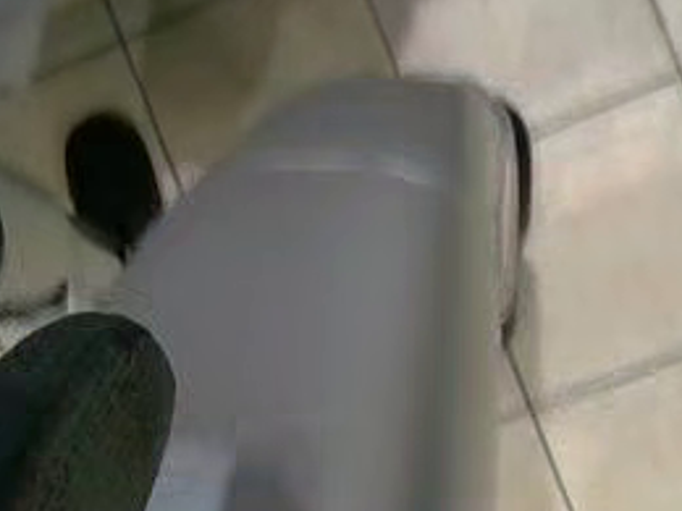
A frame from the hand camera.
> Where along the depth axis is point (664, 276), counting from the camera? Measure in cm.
68.0 centimetres
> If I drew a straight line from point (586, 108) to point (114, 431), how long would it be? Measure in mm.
627 millimetres
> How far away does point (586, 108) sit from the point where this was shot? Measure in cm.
68.1 centimetres
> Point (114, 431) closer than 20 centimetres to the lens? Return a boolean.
true
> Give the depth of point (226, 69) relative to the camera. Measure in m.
0.716 metres
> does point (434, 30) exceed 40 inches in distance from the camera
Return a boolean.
false
